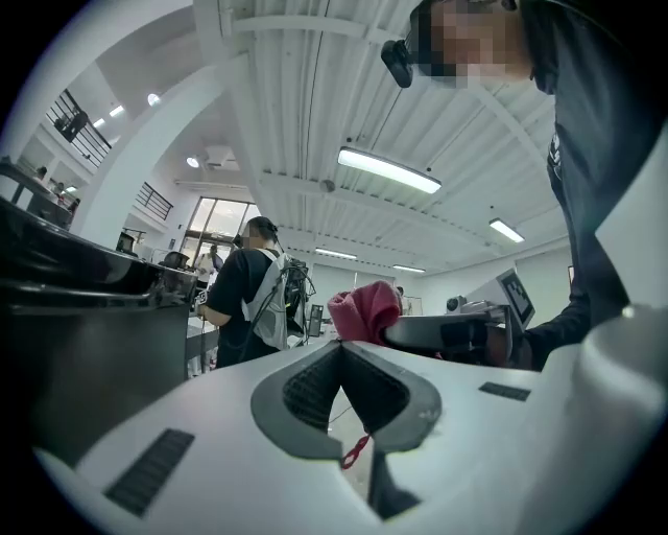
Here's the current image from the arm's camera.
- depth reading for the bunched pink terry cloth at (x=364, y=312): 0.13 meters
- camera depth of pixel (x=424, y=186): 1.58 meters
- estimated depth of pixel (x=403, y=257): 4.51 meters
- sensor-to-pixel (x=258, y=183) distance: 2.08 meters
